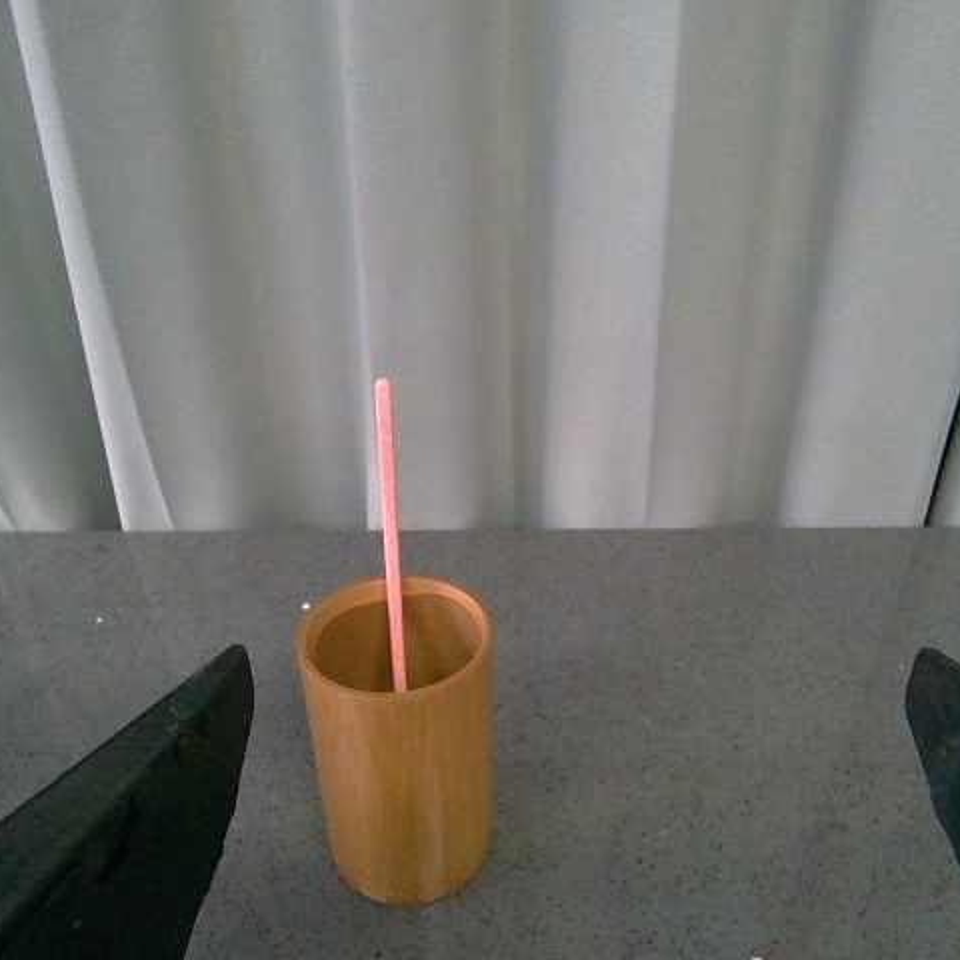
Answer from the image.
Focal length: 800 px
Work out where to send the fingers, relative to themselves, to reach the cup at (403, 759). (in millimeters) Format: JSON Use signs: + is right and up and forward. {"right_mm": -48, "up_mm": -185, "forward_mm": 148}
